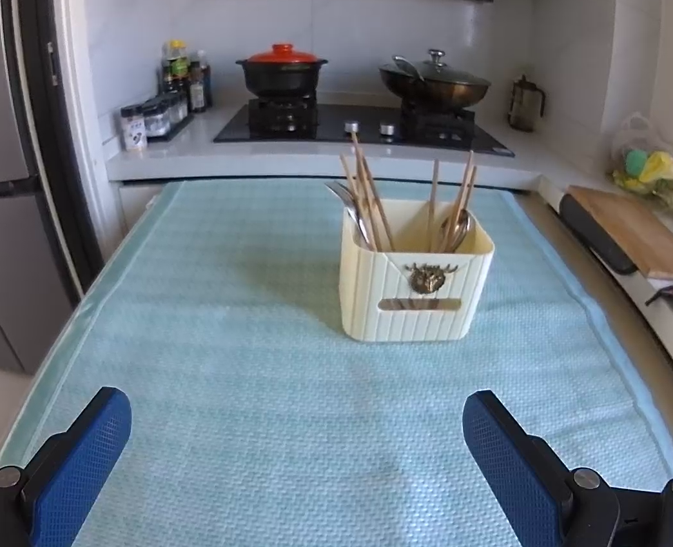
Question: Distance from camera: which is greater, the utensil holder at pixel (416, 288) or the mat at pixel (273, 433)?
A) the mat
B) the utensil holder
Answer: B

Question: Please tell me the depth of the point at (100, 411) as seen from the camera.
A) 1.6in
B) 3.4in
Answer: B

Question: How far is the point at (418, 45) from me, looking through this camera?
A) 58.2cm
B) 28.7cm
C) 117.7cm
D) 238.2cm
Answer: C

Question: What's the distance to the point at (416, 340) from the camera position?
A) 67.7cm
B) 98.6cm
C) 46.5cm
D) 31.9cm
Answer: C

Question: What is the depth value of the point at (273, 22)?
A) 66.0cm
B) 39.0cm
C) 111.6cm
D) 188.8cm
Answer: C

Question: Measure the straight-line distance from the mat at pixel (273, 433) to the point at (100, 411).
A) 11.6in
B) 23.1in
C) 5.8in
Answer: A

